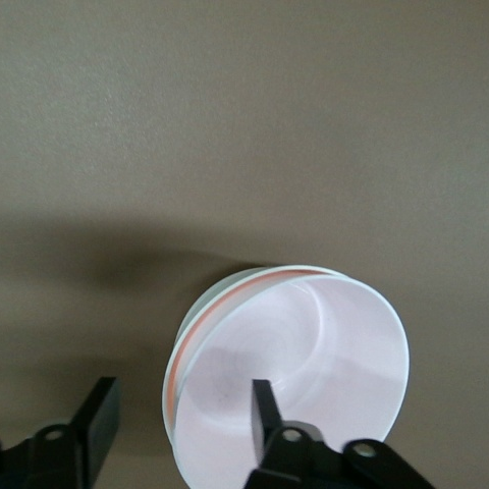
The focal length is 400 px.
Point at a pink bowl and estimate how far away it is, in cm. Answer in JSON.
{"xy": [296, 367], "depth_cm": 22.5}
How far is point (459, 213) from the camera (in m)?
0.245
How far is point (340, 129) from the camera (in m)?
0.217
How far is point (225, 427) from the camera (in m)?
0.220
